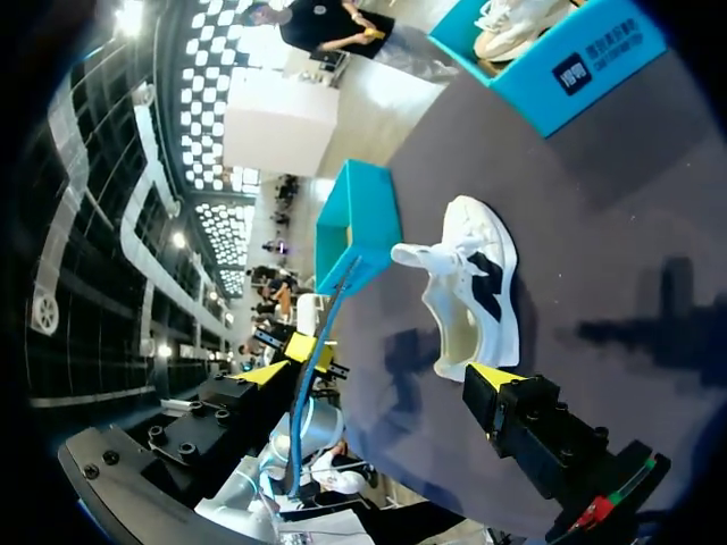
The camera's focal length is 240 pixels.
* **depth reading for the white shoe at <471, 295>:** 0.28m
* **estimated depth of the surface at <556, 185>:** 0.25m
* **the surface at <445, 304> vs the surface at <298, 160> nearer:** The surface at <445, 304>
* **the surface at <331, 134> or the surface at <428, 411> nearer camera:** The surface at <428, 411>
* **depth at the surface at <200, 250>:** 6.33m
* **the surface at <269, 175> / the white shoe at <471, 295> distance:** 7.86m
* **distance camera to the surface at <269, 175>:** 6.46m
